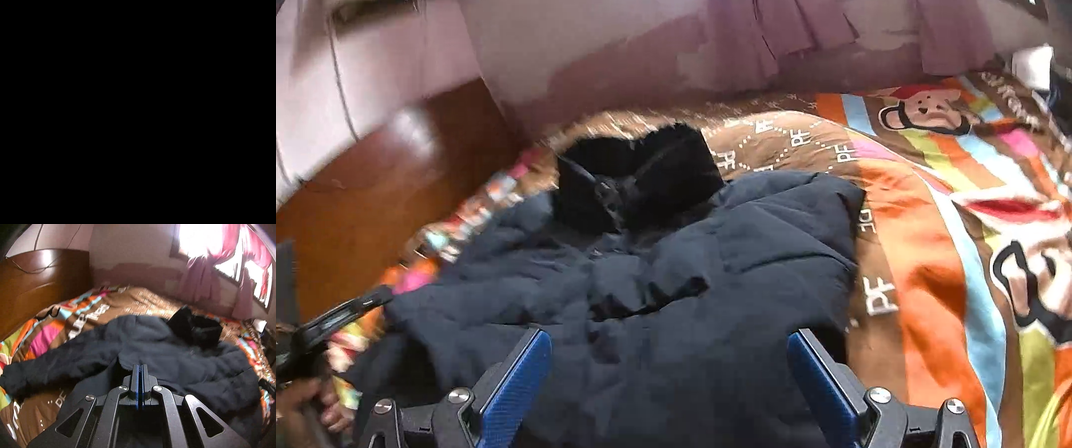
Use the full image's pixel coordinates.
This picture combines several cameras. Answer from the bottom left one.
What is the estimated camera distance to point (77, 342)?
0.828 ft

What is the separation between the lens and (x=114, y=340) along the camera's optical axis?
0.840ft

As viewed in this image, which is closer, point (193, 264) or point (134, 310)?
point (134, 310)

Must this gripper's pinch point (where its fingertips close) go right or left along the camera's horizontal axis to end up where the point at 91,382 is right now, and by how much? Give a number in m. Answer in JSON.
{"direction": "left", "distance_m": 0.078}

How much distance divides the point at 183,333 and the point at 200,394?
0.223m

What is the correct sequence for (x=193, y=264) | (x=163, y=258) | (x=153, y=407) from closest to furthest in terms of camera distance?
(x=153, y=407)
(x=193, y=264)
(x=163, y=258)

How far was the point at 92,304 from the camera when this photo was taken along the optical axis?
21.86 inches

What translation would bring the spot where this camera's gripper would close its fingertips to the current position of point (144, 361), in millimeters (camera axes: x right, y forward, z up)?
(11, 81, -10)

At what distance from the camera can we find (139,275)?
94.3cm

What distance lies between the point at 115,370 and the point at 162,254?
110.2 centimetres

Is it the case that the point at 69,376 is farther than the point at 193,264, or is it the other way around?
the point at 193,264

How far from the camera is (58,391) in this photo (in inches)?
5.35

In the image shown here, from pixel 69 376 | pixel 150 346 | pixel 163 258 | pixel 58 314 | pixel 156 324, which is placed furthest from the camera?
pixel 163 258

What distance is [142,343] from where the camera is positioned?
10.40 inches

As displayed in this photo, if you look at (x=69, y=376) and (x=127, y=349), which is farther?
(x=127, y=349)

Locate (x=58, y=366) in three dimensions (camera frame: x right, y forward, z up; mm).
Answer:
(-164, 165, -54)

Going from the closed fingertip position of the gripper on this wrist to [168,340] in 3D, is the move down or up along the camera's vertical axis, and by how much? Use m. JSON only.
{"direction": "up", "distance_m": 0.032}

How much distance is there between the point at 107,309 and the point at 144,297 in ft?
0.909

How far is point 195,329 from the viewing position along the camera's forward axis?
352 millimetres

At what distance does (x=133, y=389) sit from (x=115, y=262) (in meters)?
1.201

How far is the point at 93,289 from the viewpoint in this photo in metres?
1.009

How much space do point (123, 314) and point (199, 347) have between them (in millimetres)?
330

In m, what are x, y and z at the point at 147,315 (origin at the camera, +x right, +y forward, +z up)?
(0.032, 0.355, 0.082)

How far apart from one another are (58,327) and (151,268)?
0.964m

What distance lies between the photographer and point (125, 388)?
0.078m

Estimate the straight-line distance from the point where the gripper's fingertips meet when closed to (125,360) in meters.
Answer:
0.073

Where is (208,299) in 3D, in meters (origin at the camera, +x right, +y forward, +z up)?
(0.722, 0.860, 0.414)
